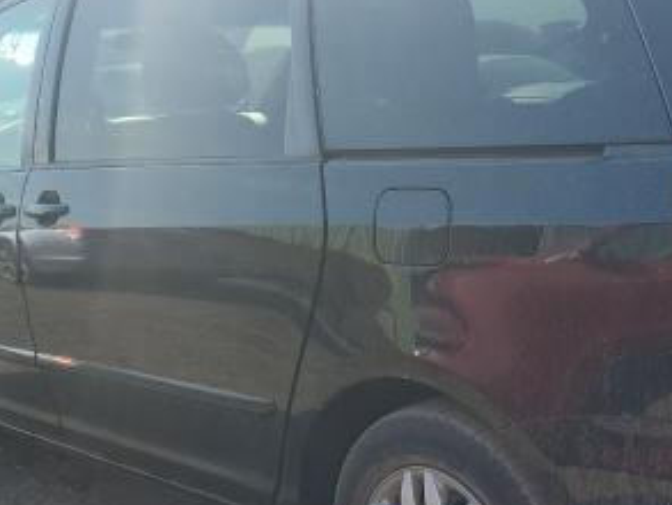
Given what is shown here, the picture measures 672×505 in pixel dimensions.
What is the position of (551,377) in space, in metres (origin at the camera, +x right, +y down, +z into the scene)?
(0.40, 0.23, 2.28)

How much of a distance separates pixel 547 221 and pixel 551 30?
1.38 ft

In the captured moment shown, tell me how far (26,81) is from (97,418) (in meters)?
1.06

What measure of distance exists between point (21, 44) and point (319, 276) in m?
1.73

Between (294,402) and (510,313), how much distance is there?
738mm

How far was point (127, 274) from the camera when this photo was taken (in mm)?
3316

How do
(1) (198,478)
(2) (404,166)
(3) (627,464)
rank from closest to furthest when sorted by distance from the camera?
(3) (627,464), (2) (404,166), (1) (198,478)

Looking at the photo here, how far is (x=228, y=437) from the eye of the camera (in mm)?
3143

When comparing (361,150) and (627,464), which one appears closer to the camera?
(627,464)

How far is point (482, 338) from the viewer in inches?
94.3

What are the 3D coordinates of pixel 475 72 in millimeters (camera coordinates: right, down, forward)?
(294, -377, 2593)

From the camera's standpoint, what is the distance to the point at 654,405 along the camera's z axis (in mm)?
2151

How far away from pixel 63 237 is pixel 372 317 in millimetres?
1262

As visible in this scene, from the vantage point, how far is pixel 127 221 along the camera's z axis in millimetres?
3309

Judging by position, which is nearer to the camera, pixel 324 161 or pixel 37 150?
pixel 324 161

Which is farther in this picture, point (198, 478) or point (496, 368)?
point (198, 478)

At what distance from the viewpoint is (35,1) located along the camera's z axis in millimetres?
4000

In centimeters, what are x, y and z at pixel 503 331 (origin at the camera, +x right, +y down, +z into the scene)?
(32, 15, 236)

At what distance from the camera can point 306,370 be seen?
2831 millimetres

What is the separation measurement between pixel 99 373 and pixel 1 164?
0.82 metres

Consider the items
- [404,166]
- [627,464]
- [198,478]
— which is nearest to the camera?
[627,464]

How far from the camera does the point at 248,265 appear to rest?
2938mm

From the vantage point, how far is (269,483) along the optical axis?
305 cm
